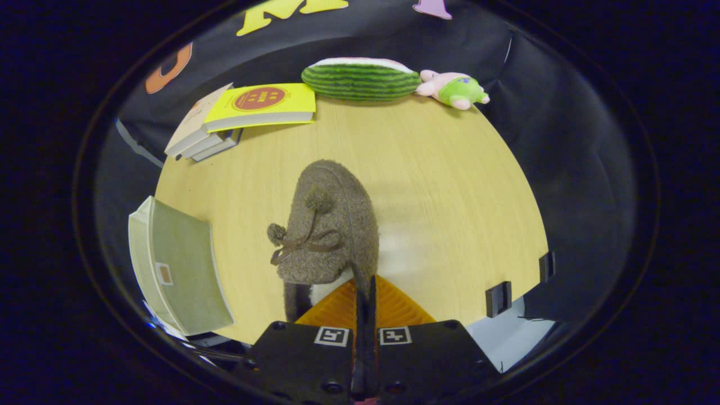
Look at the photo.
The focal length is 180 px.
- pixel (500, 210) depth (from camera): 32 centimetres
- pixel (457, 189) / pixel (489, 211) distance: 9 centimetres
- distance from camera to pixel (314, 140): 38 centimetres
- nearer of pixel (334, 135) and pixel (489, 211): pixel (489, 211)
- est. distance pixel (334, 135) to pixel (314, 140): 5 centimetres
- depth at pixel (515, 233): 30 centimetres
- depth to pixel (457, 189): 35 centimetres
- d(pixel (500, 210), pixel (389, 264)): 28 centimetres
